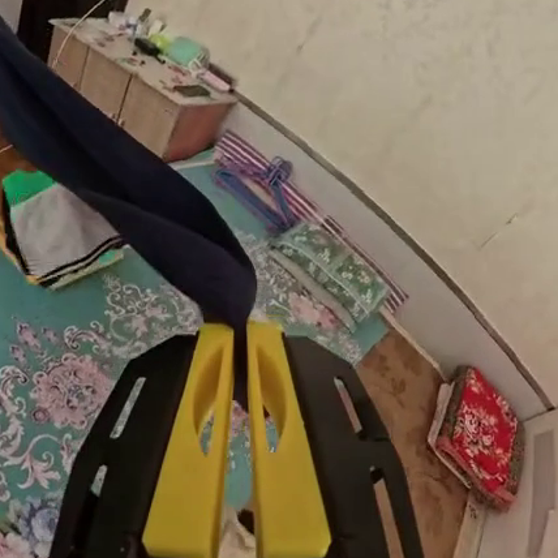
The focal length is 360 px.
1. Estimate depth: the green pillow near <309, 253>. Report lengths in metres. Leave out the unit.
1.50
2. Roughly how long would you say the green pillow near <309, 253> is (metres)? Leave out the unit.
0.51
